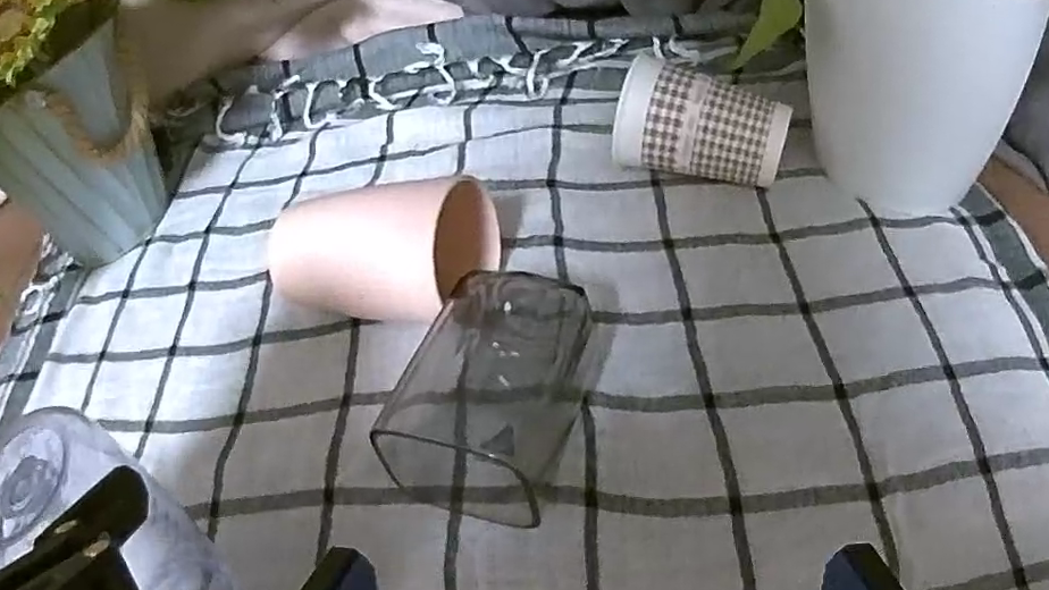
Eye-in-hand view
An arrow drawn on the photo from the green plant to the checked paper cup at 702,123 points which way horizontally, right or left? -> left
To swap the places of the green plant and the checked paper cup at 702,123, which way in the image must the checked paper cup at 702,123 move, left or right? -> right
